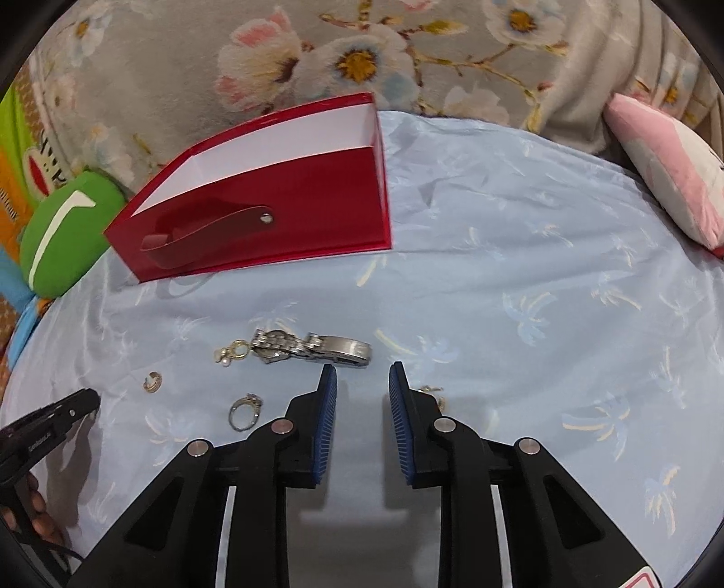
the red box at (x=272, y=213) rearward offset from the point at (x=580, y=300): 4.7 cm
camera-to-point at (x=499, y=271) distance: 19.5 cm
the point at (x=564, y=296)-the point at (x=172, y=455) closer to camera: The point at (x=172, y=455)
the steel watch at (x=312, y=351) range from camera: 16.2 cm
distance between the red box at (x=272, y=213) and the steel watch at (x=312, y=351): 12.1 cm
